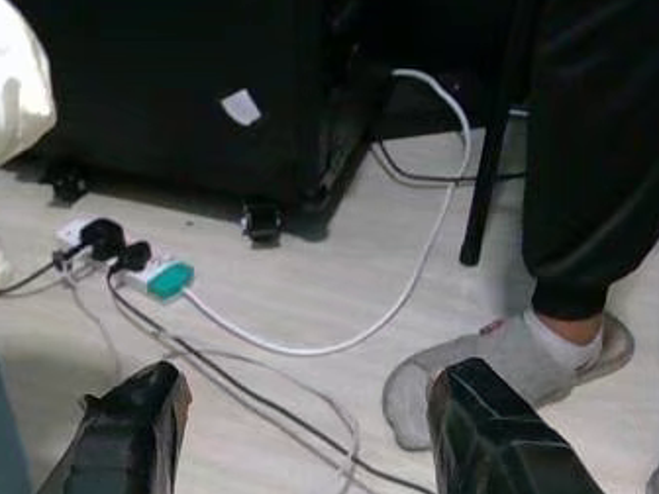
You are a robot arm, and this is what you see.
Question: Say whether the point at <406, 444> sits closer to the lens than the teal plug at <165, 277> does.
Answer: Yes.

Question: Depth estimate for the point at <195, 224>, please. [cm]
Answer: ~107.0 centimeters.

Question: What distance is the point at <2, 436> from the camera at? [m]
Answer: ~0.618 meters.

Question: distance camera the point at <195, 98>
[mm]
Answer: ~951 millimeters.

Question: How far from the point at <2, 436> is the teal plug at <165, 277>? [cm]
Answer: ~36.3 centimeters.

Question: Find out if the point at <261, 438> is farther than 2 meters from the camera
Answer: No.

